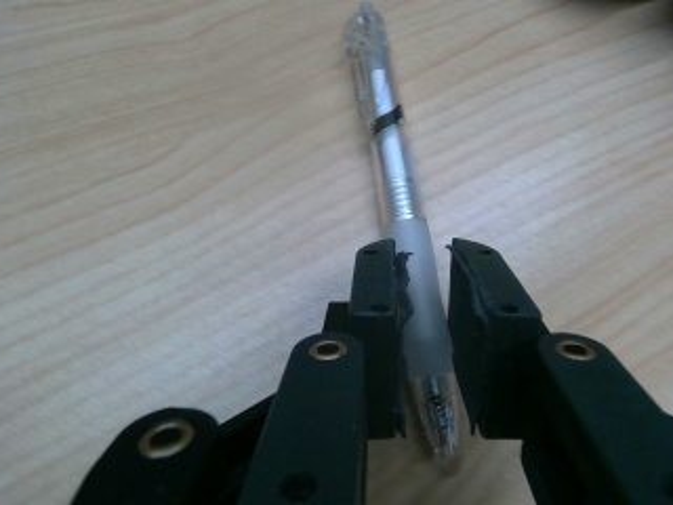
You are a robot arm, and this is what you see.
**dist the spot at pixel (430,314) to the spot at pixel (482,430), in centimeters?**
2.6

**What's farther from the viewpoint: the spot at pixel (528,255) or the spot at pixel (556,30)?**
spot at pixel (556,30)

**What's the camera's distance to the spot at pixel (543,144), in centimeters?**
13.7

